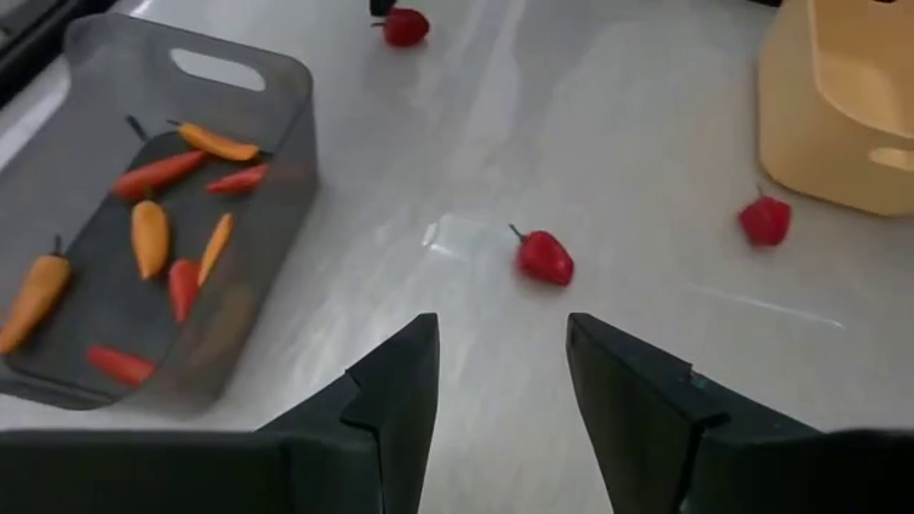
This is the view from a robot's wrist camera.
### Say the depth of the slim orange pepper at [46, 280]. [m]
about 0.246 metres

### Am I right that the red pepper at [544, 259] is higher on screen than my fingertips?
yes

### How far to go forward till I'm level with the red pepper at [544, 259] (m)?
about 0.168 metres

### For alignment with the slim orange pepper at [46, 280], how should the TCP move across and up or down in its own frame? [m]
left: 0.233 metres, down: 0.038 metres

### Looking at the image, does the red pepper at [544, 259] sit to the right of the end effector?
yes

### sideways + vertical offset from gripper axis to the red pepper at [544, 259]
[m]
right: 0.040 metres, down: 0.039 metres

